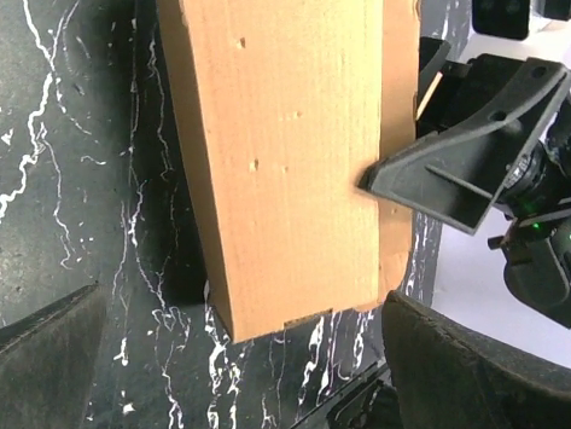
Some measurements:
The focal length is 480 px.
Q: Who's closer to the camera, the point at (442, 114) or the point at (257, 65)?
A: The point at (257, 65)
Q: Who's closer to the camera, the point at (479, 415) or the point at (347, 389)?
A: The point at (479, 415)
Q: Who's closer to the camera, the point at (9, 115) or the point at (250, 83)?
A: The point at (9, 115)
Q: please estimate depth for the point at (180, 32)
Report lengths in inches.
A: Around 7.6 inches
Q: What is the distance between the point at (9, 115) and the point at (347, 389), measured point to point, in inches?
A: Around 17.7 inches
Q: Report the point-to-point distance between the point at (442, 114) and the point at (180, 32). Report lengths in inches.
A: Around 7.3 inches
